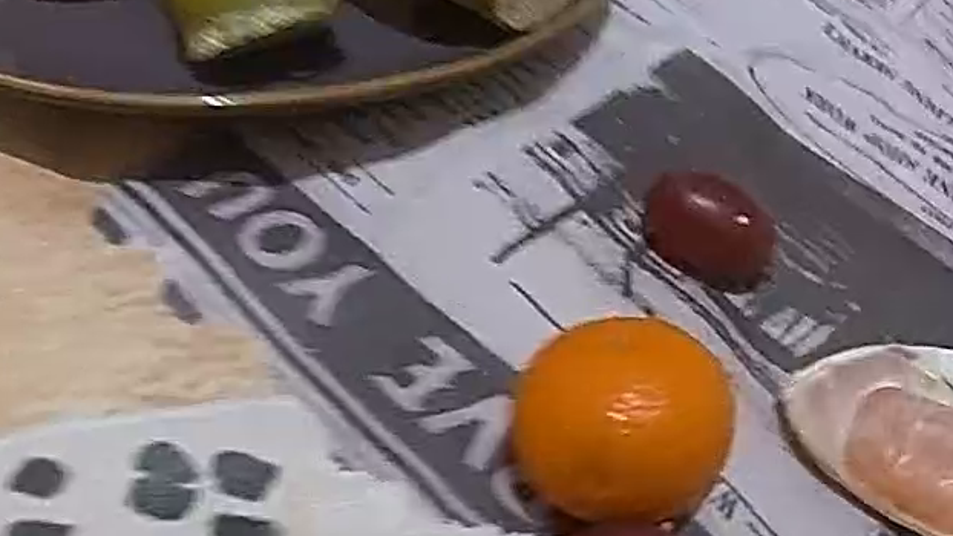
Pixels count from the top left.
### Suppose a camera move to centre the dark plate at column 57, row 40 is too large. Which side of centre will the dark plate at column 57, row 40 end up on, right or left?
right

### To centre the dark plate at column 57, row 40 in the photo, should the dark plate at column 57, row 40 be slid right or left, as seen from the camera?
right

